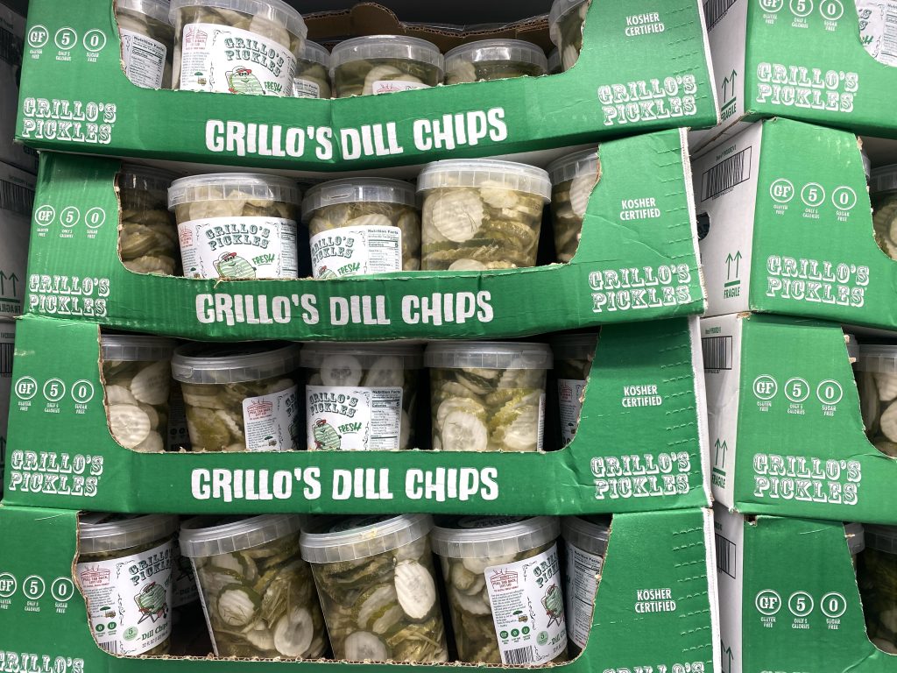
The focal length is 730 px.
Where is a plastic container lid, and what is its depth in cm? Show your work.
Position in the image: (485, 175)
Endpoints: (420, 172), (550, 180)
Apparent size = sqrt((550 - 420)**2 + (180 - 172)**2) = 130 px
Real size ~ 11.8 cm
Distance = focal length * real size / apparent size = 730 * 11.8 / 130 = 66.3 cm
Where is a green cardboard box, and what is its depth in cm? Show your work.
Position in the image: (398, 302)
Endpoints: (31, 281), (694, 259)
Apparent size = sqrt((694 - 31)**2 + (281 - 259)**2) = 663 px
Real size ~ 58.2 cm
Distance = focal length * real size / apparent size = 730 * 58.2 / 663 = 64.1 cm
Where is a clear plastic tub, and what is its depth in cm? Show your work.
Position in the image: (377, 586)
Endpoints: (341, 518), (416, 662)
Apparent size = sqrt((416 - 341)**2 + (662 - 518)**2) = 162 px
Real size ~ 14.6 cm
Distance = focal length * real size / apparent size = 730 * 14.6 / 162 = 65.8 cm
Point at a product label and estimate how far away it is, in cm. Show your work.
Position in the image: (528, 608)
Endpoints: (526, 559), (532, 663)
Apparent size = sqrt((532 - 526)**2 + (663 - 559)**2) = 104 px
Real size ~ 9.4 cm
Distance = focal length * real size / apparent size = 730 * 9.4 / 104 = 66.0 cm
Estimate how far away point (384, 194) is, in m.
0.695
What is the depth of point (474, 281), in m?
0.634
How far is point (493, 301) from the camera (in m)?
0.634
